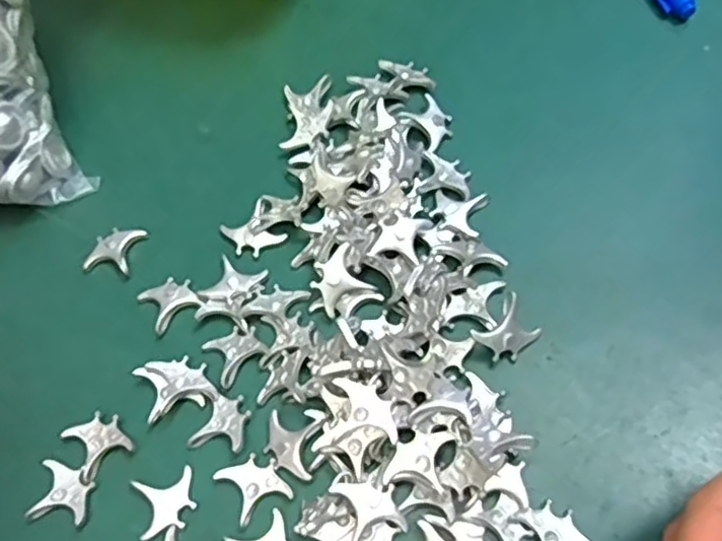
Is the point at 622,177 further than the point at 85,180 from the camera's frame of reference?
No

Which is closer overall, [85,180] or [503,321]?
[503,321]

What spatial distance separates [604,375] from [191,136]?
0.764ft

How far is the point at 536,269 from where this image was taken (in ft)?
1.002

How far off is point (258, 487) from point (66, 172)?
193mm

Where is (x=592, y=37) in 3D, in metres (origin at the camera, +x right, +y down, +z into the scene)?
(0.116, -0.116, 0.358)

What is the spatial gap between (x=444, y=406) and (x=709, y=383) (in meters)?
0.107

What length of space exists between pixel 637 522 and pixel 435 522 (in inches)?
2.96

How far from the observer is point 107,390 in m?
0.302

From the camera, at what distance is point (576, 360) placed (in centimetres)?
28.6

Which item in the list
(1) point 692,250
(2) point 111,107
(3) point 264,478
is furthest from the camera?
(2) point 111,107

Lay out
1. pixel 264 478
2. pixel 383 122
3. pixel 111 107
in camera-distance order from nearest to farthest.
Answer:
pixel 264 478 → pixel 383 122 → pixel 111 107

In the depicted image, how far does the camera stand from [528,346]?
0.290 meters

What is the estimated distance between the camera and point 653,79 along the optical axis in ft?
1.130

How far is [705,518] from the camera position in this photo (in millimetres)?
205

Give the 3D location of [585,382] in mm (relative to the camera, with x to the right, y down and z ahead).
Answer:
(92, 46, 281)

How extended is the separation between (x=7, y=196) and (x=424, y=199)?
7.87 inches

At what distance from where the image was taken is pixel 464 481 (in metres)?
0.257

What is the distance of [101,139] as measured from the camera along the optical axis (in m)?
0.369

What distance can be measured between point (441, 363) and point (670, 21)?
21.4 cm

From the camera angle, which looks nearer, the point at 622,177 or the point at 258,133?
the point at 622,177

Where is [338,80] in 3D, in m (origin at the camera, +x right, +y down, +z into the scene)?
(-0.012, -0.095, 0.361)

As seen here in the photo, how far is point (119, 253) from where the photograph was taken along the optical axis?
33.1 cm
